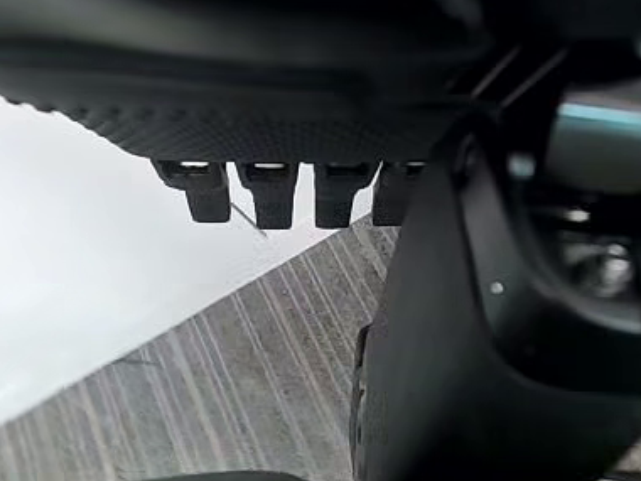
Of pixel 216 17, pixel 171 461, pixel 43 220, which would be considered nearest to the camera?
pixel 216 17

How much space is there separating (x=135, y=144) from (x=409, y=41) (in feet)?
0.160

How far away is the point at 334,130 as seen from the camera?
7.3cm

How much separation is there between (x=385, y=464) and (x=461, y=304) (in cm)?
3.6

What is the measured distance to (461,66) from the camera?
53 millimetres

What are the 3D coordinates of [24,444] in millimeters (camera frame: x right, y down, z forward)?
(-446, 308, 728)

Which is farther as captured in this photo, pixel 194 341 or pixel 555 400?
pixel 194 341

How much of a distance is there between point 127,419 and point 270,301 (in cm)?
26.9

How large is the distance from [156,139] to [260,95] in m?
0.027

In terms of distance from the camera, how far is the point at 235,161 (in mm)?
89

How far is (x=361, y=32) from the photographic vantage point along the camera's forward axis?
2.03 inches

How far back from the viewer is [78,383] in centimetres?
73.7

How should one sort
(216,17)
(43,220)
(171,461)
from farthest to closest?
1. (171,461)
2. (43,220)
3. (216,17)

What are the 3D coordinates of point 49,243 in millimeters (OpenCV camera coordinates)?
(-227, 3, 419)

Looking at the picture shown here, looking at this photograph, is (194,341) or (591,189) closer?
(591,189)

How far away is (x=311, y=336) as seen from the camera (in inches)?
26.44

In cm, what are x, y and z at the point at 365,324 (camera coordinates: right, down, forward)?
(6.0, 11.2, 65.9)

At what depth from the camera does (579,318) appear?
0.154 feet

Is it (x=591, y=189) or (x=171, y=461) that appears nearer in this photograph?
(x=591, y=189)

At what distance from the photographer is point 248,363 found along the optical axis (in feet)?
2.235

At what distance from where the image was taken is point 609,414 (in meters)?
0.051

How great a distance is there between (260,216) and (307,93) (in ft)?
0.236
